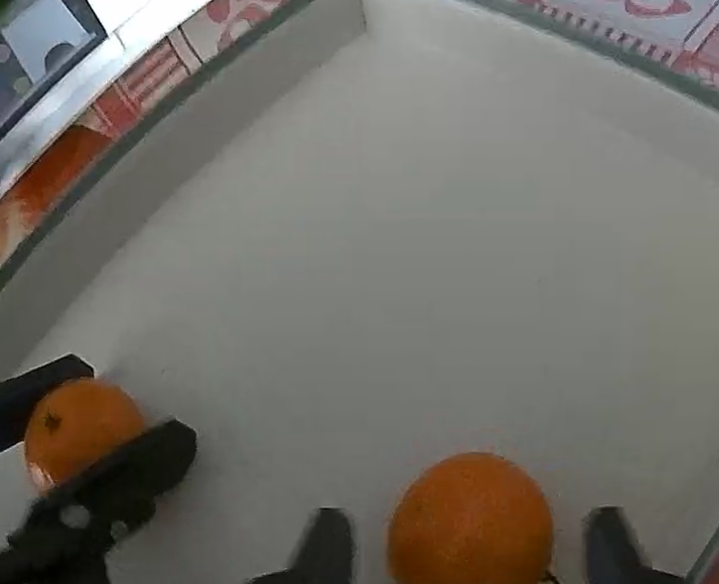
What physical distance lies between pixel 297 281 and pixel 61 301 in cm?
9.4

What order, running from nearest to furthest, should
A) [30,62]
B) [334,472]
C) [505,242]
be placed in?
1. [334,472]
2. [505,242]
3. [30,62]

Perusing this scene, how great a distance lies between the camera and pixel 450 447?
14.9cm

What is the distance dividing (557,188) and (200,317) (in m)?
0.119

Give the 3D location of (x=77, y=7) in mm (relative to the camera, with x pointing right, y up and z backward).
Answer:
(-691, 682, -1240)

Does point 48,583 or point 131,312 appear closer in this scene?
point 48,583

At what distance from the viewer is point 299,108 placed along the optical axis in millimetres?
229

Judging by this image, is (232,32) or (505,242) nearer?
(505,242)

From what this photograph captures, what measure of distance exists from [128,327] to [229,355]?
43 mm

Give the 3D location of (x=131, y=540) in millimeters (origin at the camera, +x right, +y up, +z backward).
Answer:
(-68, -68, -158)

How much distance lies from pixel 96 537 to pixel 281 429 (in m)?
0.062

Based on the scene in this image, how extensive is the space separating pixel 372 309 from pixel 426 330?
0.057ft

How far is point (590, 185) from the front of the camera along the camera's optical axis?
17.9 cm

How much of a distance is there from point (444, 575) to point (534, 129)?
14.7 cm

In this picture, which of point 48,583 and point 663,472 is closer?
point 48,583

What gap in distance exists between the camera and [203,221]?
21.1 cm

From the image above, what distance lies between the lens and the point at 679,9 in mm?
220

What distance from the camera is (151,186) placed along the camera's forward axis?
0.214m

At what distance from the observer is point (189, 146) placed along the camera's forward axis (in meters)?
0.218

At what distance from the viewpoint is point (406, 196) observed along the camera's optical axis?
0.194 m

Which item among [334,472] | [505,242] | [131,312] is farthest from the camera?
[131,312]

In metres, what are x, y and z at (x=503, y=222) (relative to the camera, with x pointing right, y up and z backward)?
(0.042, 0.021, -0.180)

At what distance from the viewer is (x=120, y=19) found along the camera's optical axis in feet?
4.408
